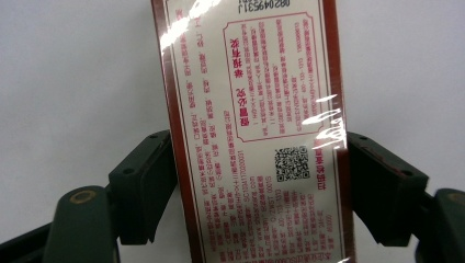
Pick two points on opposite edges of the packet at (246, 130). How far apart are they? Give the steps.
True span: about 5.2 cm
Edges: (172, 137), (344, 123)
Span in the image = sqrt((344 - 172)^2 + (137 - 123)^2) = 173 px
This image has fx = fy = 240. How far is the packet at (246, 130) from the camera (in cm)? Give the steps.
Distance = focal length * true span / span in the image = 240 * 5.2 / 173 = 7.2 cm
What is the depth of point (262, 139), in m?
0.072
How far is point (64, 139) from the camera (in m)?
0.107
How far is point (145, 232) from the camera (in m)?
0.066
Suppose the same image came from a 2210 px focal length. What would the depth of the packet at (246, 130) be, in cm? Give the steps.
Distance = focal length * true span / span in the image = 2210 * 5.2 / 173 = 66.4 cm
